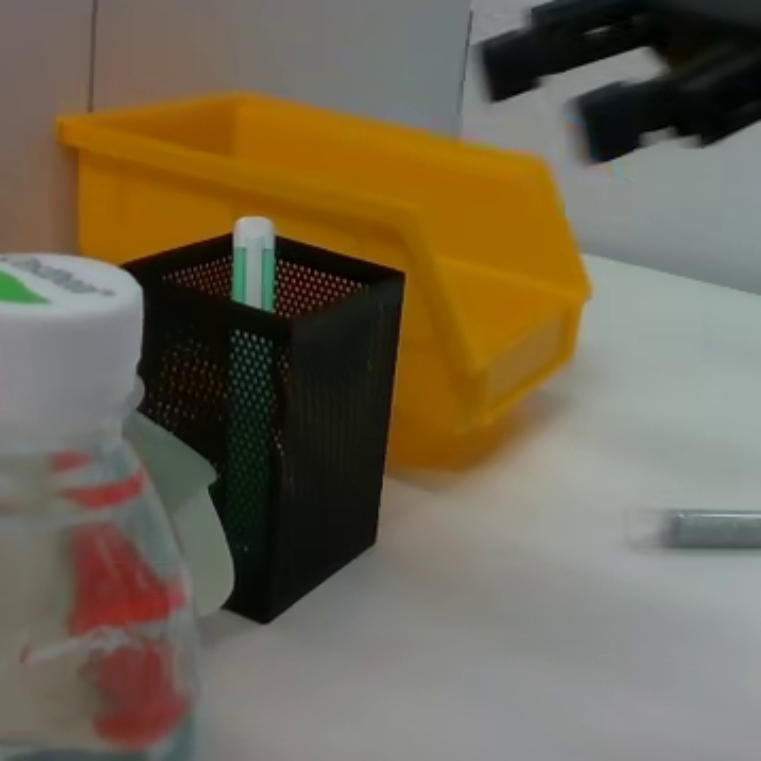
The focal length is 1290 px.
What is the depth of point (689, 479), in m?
0.59
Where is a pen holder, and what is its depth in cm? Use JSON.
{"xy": [277, 394], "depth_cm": 40.9}
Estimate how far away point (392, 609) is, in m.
0.45
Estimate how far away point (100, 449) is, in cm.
20.5
